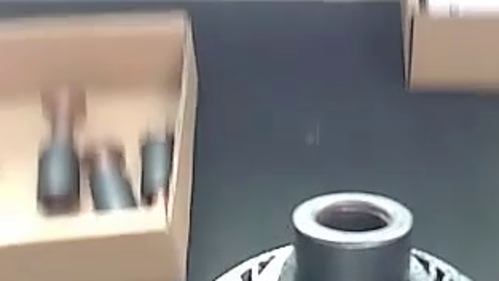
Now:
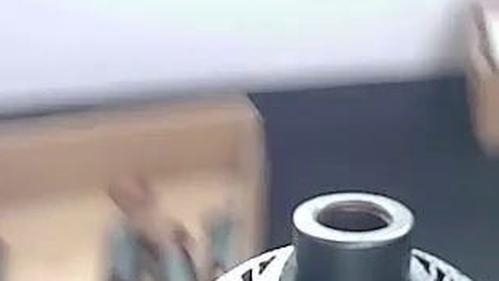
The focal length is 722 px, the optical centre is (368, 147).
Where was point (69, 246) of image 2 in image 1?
[0, 153]
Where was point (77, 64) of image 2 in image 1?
out of view
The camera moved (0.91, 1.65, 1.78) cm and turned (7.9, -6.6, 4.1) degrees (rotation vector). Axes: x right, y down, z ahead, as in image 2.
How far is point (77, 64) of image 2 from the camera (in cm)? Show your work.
Match in image 1: out of view, so can't triangulate
Estimated depth ≈ 49.6 cm
